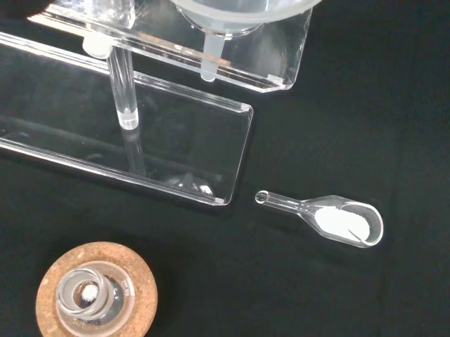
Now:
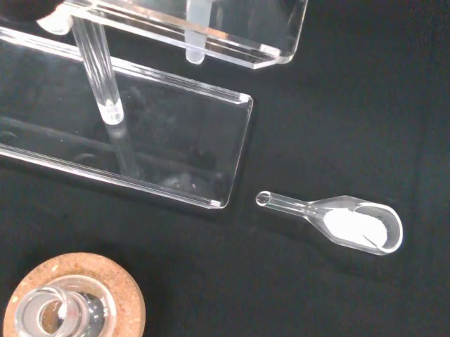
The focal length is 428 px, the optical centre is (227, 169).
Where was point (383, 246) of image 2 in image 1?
[366, 240]
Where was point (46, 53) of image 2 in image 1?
[69, 64]
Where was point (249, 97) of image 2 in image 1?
[249, 106]
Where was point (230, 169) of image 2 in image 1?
[232, 170]
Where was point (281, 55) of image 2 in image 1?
[284, 83]
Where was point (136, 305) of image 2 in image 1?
[152, 287]
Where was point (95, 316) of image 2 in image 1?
[116, 297]
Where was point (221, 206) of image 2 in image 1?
[224, 203]
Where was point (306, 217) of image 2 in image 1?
[299, 214]
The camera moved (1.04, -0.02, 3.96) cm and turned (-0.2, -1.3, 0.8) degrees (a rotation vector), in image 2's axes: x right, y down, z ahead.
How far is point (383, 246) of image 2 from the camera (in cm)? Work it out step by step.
Match in image 1: (366, 240)
Lens distortion: small
Corrected for the turn = (366, 240) rotated by (0.2, 1.3, -0.8) degrees = (378, 237)
Parallax in y = 237 - 246 = -9 px, too small to triangulate
Estimated depth: about 30.8 cm
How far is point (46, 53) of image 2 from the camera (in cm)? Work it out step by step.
Match in image 1: (69, 64)
Lens distortion: small
Corrected for the turn = (69, 64) rotated by (0.2, 1.3, -0.8) degrees = (78, 65)
Parallax in x = 78 - 46 = 32 px
Pixels from centre = 78 - 227 = -149 px
Depth = (focal length * move right - pixels from centre * move ahead) / parallax = (428 * 1.04 - (-149) * 3.96) / 32 = (445.12 - (-590.04)) / 32 = 1035.16 / 32 = 32.3 cm
